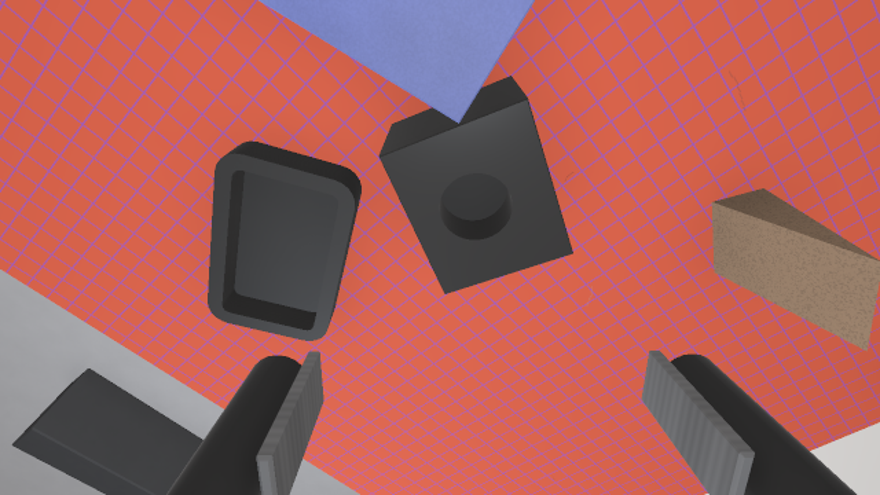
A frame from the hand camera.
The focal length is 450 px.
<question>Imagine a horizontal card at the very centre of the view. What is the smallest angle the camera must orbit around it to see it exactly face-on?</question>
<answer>30 degrees.</answer>
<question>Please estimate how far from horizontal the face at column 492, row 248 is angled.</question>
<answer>0 degrees.</answer>
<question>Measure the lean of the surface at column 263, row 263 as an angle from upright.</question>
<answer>90 degrees.</answer>
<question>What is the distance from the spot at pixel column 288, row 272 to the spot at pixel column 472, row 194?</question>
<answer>11 cm.</answer>
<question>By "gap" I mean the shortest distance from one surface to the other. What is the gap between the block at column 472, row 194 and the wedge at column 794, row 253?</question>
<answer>8 cm.</answer>
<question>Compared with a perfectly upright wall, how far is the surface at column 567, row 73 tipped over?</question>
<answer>90 degrees.</answer>
